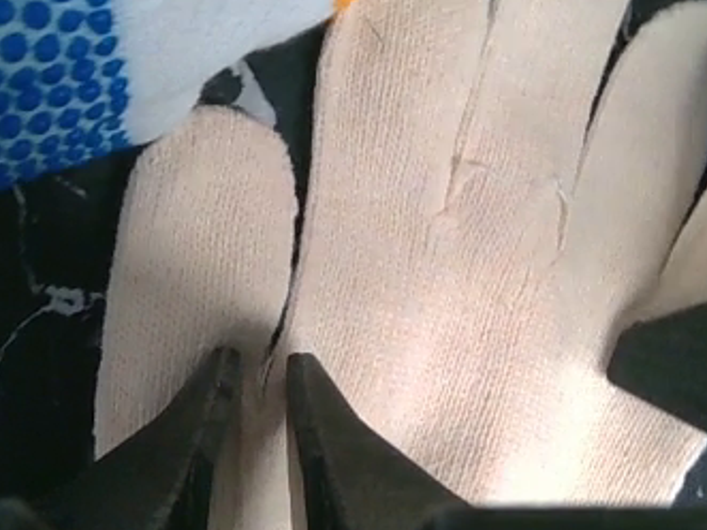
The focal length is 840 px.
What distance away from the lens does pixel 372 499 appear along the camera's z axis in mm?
83

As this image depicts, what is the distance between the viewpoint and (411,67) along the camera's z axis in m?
0.155

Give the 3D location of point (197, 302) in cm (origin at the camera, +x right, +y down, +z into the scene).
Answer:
(-2.7, 0.6, 14.4)

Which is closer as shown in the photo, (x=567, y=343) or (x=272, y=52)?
(x=272, y=52)

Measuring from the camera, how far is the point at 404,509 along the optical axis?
0.262 feet

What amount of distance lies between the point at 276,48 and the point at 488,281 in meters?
0.060

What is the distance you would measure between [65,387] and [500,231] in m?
0.087

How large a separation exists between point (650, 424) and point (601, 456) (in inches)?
0.51

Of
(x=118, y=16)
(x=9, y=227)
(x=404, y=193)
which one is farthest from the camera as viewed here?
(x=404, y=193)

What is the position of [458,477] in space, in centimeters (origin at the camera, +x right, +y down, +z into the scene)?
(2.0, 4.1, 16.4)

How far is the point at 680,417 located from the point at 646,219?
1.59 inches

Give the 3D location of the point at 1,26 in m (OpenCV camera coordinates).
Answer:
(-0.039, -0.026, 0.089)

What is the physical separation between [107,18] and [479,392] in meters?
0.103

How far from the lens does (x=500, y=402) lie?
0.167 m

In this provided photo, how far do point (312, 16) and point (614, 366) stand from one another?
0.093 m

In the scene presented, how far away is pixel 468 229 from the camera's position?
0.537 ft

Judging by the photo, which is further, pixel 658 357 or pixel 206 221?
pixel 658 357

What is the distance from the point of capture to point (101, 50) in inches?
3.88

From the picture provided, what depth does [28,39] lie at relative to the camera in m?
0.091

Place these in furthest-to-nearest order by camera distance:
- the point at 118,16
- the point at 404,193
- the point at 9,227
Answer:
the point at 404,193 → the point at 9,227 → the point at 118,16

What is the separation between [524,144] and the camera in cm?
16.7

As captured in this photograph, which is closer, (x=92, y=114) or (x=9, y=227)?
(x=92, y=114)

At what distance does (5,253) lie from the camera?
0.443ft
